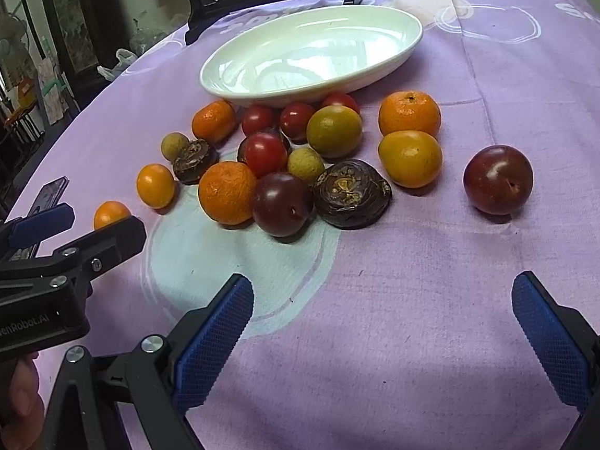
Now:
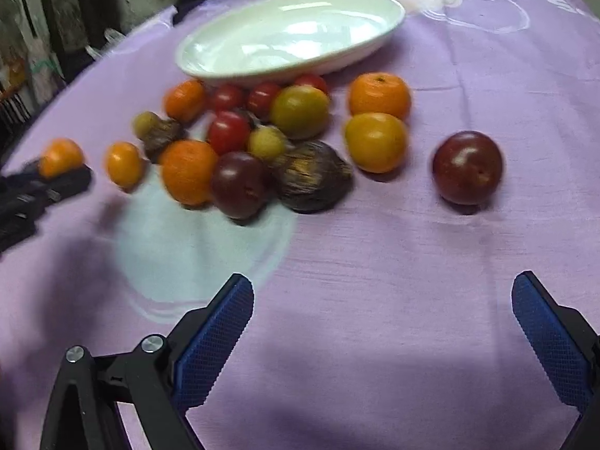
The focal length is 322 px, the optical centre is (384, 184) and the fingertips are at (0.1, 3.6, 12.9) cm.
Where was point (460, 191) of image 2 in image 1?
[494, 202]
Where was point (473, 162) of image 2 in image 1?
[505, 175]
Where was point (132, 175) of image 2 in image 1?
[165, 197]
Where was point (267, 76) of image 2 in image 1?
[295, 95]
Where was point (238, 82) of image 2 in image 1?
[265, 102]
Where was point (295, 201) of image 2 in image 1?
[338, 218]
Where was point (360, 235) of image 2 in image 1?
[402, 248]
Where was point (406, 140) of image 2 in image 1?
[440, 156]
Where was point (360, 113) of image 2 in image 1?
[393, 131]
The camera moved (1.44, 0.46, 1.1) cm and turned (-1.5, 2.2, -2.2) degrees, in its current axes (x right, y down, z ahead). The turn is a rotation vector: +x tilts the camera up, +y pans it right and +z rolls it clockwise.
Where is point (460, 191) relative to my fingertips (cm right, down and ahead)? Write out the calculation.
Match in image 1: (494, 202)
Lens distortion: too large to triangulate
Estimated depth: about 16.4 cm
Right of the camera = (x - centre x) * depth / focal length = (460 - 384) * 16.4 / 322 = 3.9 cm
Down from the camera = (y - centre y) * depth / focal length = (191 - 184) * 16.4 / 322 = 0.4 cm
Offset = (right, down, depth) - fingertips = (3.9, 0.4, 16.4) - (0.1, 3.6, 12.9) = (3.8, -3.2, 3.5) cm
Would closing now pinch that exact spot? no
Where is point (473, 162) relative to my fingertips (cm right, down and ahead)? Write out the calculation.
Match in image 1: (505, 175)
Lens distortion: too large to triangulate
Estimated depth: about 16.0 cm
Right of the camera: about 4.6 cm
Down from the camera: about -1.1 cm
Offset = (right, down, depth) - fingertips = (4.6, -1.1, 16.0) - (0.1, 3.6, 12.9) = (4.5, -4.7, 3.1) cm
Would closing now pinch that exact spot? no
